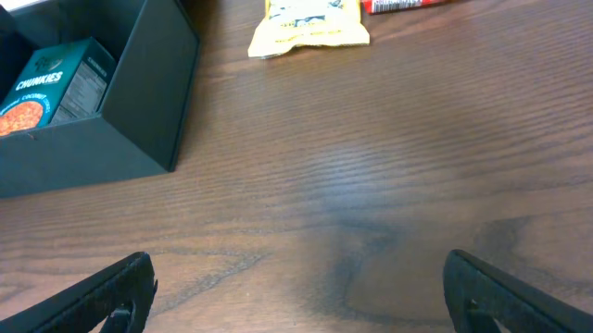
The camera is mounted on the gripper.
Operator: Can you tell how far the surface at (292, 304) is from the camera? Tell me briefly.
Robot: Around 0.178 m.
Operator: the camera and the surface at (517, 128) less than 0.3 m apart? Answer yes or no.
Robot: yes
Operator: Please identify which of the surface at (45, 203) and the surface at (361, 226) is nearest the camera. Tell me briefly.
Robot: The surface at (361, 226) is nearer.
